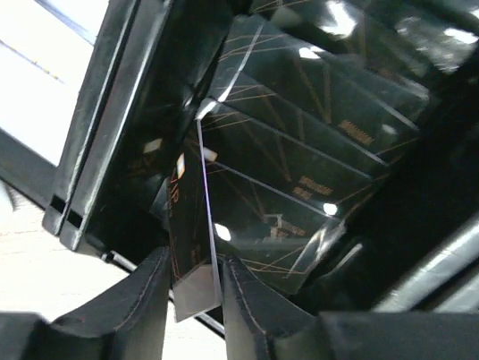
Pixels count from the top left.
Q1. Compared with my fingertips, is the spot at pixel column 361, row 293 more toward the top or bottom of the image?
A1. bottom

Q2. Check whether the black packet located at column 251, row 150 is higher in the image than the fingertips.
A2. yes

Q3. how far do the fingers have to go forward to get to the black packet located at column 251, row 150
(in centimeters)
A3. approximately 4.8 cm

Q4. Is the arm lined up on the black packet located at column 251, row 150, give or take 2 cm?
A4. no

